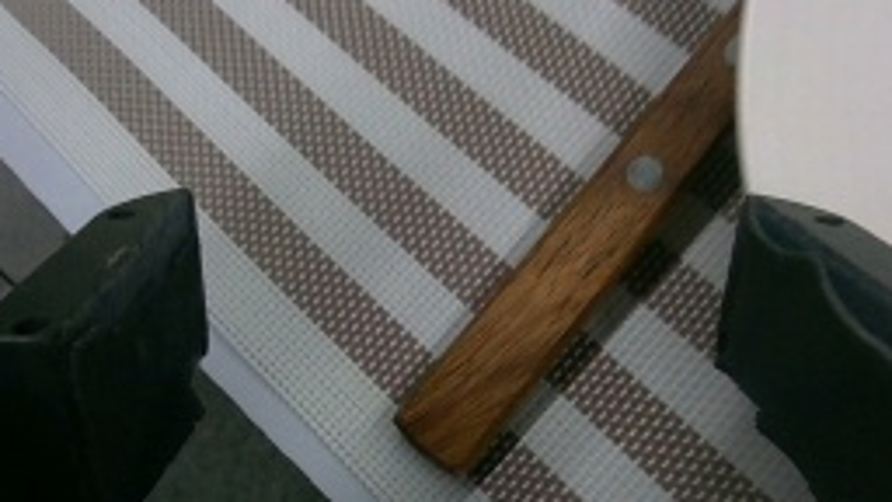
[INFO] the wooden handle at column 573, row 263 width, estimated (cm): 1.5
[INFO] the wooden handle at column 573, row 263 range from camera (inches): 5.4
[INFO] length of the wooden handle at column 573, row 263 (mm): 93
